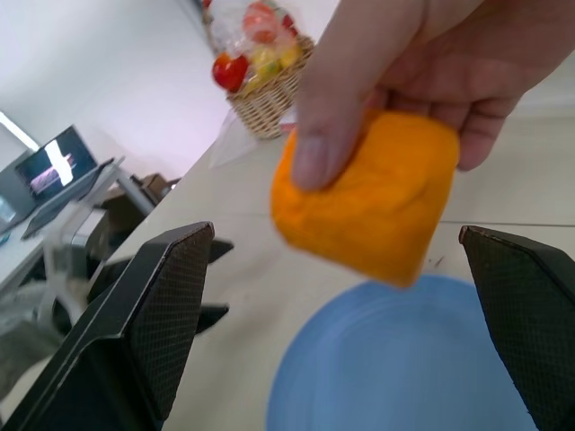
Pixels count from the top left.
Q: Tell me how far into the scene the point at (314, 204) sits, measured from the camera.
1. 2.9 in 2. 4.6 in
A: 2
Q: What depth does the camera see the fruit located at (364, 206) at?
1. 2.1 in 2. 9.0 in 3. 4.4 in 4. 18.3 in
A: 3
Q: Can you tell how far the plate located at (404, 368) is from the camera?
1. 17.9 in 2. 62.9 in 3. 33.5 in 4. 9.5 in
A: 4
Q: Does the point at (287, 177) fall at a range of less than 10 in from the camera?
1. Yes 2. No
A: 1
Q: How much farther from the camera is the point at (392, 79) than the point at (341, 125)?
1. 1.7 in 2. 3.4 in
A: 1
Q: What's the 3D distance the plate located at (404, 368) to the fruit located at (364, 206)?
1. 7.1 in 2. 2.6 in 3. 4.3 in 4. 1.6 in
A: 1
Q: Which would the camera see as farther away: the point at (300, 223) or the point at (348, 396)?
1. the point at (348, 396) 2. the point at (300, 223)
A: 1
